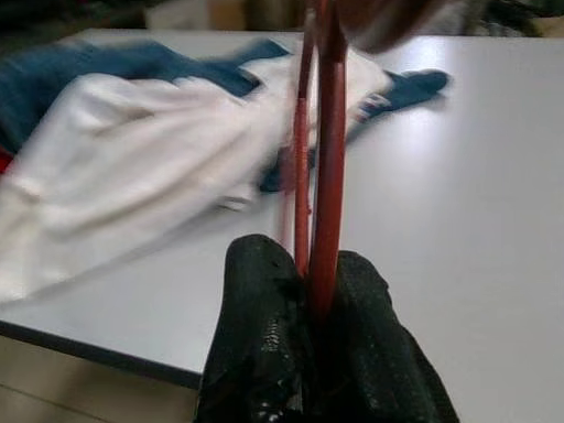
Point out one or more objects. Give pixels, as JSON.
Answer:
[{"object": "thin red hanger", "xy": [321, 131]}]

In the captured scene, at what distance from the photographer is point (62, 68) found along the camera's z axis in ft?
1.111

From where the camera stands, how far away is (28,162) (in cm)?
31.6

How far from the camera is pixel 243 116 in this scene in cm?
34.9

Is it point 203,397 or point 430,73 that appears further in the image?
point 430,73

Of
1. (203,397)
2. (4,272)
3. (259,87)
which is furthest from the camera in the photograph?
(259,87)

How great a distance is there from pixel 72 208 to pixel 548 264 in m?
0.301

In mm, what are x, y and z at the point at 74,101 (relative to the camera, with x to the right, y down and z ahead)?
(-155, -82, 330)

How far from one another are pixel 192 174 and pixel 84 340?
130mm

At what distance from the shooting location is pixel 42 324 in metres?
0.248

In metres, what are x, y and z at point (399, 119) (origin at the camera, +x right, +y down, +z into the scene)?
(0.118, -0.093, 0.460)

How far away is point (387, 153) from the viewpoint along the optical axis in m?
0.403

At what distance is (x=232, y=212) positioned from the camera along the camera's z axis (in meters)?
0.335

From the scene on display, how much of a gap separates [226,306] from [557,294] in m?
0.252

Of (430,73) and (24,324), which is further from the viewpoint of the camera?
(430,73)

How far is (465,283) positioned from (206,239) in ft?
0.550

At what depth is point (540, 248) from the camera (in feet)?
0.951

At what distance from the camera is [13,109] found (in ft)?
1.009
